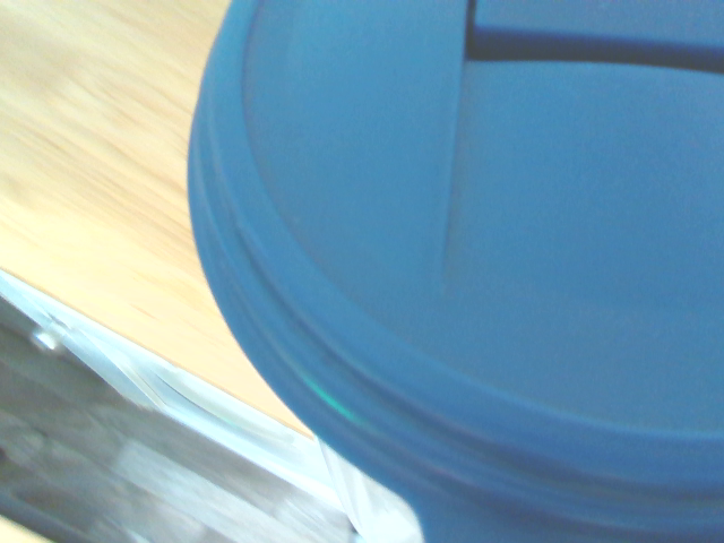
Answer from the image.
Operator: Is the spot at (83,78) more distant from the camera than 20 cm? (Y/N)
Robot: Y
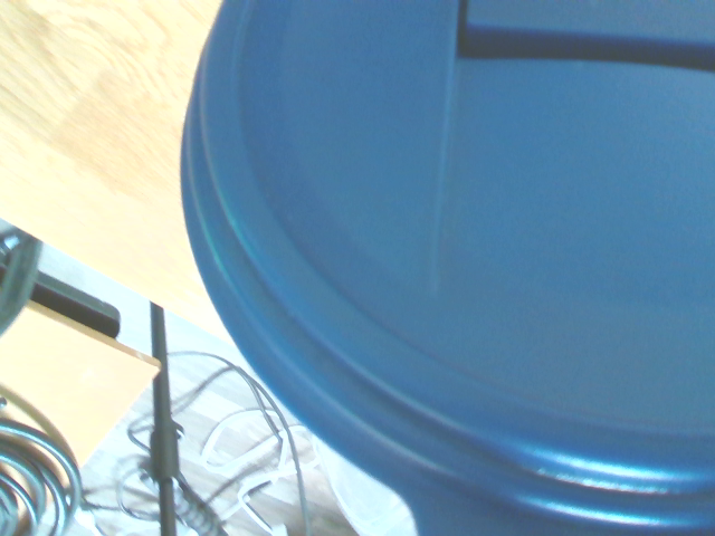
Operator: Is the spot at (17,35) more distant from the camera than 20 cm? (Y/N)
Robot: Y
